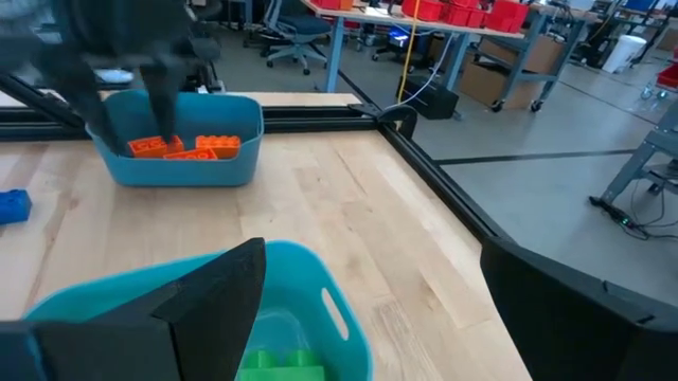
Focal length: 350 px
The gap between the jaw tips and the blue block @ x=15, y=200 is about forty-three centimetres.
